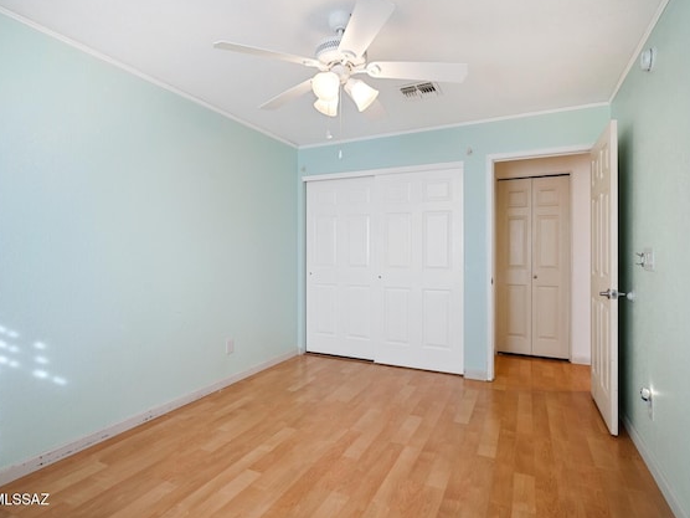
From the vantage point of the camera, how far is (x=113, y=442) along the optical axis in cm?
245

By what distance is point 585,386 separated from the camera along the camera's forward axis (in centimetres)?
353

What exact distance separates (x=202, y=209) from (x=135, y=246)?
2.31 feet

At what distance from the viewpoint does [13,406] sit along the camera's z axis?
2.04 metres

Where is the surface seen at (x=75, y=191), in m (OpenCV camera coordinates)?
(-1.66, -0.41, 2.33)

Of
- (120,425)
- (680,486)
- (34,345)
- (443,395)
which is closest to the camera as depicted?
(680,486)

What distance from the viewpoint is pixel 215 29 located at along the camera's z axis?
2168mm

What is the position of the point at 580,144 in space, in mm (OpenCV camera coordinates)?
(2039, -989, 3348)

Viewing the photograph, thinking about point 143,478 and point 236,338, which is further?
point 236,338

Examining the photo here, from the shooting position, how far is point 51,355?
221cm

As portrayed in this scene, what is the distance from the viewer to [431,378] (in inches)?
148

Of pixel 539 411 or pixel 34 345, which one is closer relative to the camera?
pixel 34 345

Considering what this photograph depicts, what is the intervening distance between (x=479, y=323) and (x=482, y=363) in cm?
38

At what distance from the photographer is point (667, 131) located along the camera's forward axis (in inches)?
76.0

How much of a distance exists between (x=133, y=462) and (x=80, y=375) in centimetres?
63

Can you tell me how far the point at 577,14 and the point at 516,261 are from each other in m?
3.11

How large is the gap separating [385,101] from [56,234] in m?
2.53

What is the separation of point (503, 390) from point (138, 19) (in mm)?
3805

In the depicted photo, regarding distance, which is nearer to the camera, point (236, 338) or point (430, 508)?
point (430, 508)

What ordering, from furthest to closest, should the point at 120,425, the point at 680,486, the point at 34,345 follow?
the point at 120,425, the point at 34,345, the point at 680,486

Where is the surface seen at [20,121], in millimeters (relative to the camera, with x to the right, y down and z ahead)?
(-1781, -756, 2079)

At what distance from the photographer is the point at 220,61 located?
2534mm

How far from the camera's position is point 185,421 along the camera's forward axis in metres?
2.77
